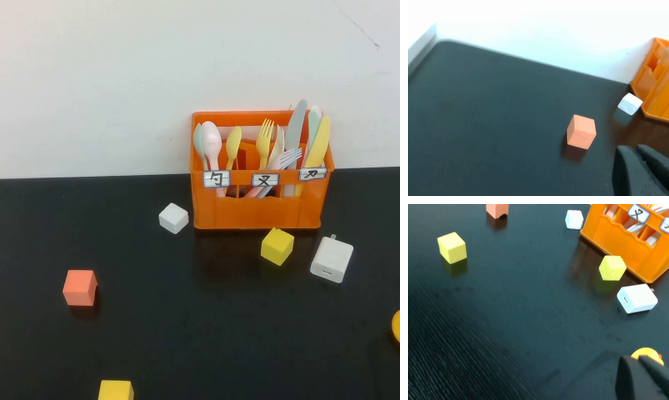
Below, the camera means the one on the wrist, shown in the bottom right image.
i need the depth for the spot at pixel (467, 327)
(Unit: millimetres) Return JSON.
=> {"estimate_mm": 392}
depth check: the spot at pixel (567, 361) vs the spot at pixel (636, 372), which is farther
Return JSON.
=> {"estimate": "spot at pixel (567, 361)"}
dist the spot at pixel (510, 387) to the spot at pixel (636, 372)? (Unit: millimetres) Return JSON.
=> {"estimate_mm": 277}
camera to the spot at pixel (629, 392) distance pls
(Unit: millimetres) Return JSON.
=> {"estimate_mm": 97}
